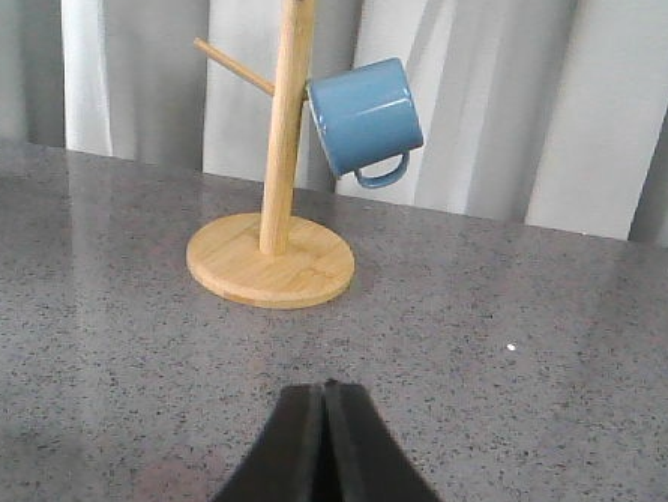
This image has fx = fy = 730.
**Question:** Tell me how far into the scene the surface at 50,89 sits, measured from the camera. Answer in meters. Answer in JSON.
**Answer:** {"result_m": 0.723}

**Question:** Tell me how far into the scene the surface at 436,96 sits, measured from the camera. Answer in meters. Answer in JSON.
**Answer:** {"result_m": 0.643}

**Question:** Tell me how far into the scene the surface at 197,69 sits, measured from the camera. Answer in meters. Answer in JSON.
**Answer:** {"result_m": 0.713}

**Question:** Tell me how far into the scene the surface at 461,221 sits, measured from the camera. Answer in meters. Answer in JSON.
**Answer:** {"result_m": 0.686}

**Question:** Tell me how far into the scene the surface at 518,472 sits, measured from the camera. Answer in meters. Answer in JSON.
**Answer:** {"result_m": 0.412}

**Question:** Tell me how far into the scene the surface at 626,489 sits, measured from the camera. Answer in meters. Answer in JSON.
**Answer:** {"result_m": 0.412}

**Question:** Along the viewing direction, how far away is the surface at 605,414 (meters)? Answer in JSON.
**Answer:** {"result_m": 0.466}

